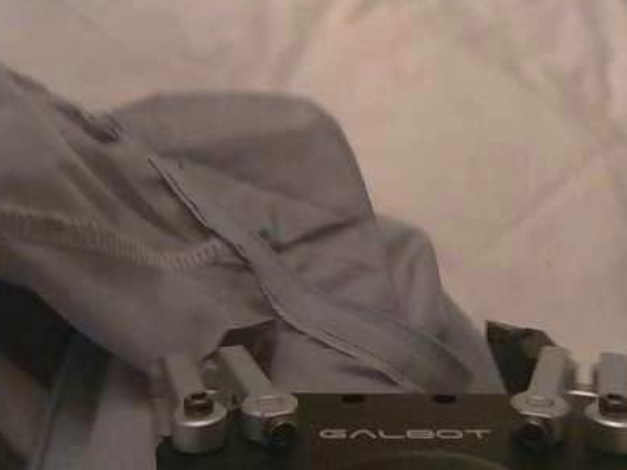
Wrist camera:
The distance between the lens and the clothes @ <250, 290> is twenty-five centimetres.
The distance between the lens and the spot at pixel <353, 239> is twenty-nine centimetres.
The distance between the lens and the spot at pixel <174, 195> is twenty-seven centimetres.
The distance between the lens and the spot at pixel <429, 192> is thirty-six centimetres.
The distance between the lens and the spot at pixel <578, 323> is thirty-two centimetres.
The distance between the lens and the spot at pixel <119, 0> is forty-two centimetres.
